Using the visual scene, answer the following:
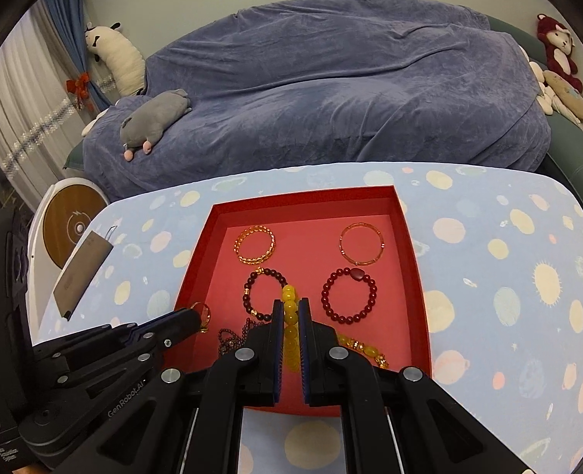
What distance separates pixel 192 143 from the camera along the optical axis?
0.836 m

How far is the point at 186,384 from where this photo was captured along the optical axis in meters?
0.062

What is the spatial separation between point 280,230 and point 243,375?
259 millimetres

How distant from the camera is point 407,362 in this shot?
0.181 meters

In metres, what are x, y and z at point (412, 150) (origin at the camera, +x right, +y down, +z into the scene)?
(0.413, -0.303, 0.710)

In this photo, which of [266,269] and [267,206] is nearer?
[266,269]

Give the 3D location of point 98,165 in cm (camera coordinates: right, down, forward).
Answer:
(-100.5, -38.8, 90.8)

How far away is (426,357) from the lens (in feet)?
0.482

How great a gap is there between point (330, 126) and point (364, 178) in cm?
44.8

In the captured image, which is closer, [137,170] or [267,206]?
[267,206]

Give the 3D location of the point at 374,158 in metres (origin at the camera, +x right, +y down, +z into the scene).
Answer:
(0.285, -0.273, 0.757)

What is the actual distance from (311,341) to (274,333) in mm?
16

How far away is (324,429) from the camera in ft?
0.534

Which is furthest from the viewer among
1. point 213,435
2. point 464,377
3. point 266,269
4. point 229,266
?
point 229,266

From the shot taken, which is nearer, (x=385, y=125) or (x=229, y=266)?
(x=229, y=266)

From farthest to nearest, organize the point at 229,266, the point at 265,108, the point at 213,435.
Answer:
1. the point at 265,108
2. the point at 229,266
3. the point at 213,435

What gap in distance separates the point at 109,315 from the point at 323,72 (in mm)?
1154

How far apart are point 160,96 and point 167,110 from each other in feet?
0.462

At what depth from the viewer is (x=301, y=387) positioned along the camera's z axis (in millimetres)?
190

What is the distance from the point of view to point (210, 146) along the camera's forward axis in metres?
0.819

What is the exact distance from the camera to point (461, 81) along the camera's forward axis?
0.625 meters

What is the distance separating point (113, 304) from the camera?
1.019 feet

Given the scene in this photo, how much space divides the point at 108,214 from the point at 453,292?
0.768 m
